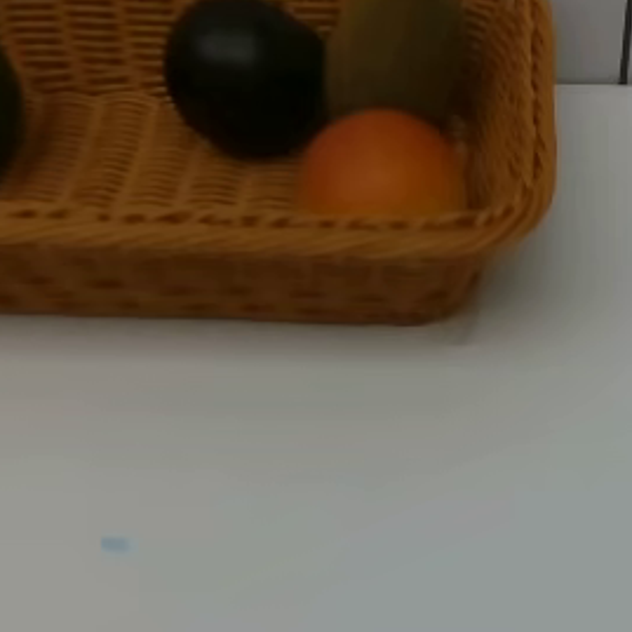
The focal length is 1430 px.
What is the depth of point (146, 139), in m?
0.643
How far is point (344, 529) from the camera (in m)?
0.494
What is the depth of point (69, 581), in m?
0.473
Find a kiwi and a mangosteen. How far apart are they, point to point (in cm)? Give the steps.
Kiwi: at (393, 38), depth ≈ 60.1 cm
Mangosteen: at (245, 71), depth ≈ 59.9 cm
Gap across the image ≈ 6.3 cm
Depth gap = 60.1 - 59.9 = 0.2 cm
Straight-line distance = √(gap across the image² + depth gap²) = √(6.3² + 0.2²) = 6.3 cm
